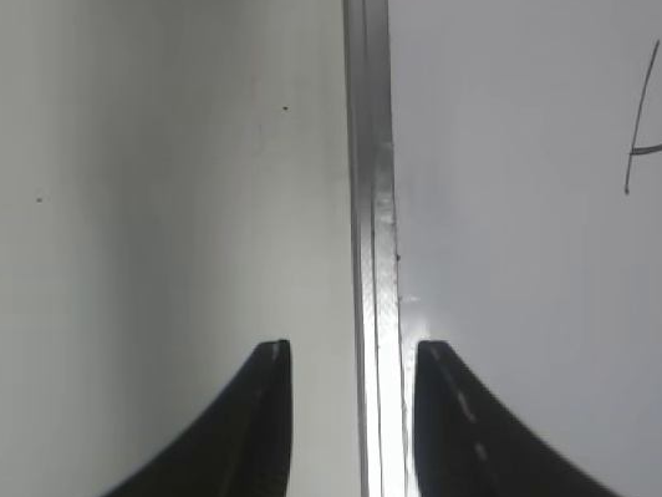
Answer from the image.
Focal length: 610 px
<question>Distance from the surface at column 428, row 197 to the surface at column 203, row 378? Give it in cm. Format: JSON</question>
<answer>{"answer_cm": 12.9}</answer>
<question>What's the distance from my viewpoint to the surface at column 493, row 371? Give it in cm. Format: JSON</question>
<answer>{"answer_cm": 28.0}</answer>
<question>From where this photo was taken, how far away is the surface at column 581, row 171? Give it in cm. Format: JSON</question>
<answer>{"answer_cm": 27.4}</answer>
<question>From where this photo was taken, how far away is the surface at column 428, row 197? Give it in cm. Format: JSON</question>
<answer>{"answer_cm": 27.2}</answer>
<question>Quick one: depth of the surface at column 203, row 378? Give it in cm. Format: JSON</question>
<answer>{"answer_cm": 27.7}</answer>
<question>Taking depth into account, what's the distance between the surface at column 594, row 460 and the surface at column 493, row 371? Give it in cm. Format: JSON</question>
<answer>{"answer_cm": 6.2}</answer>
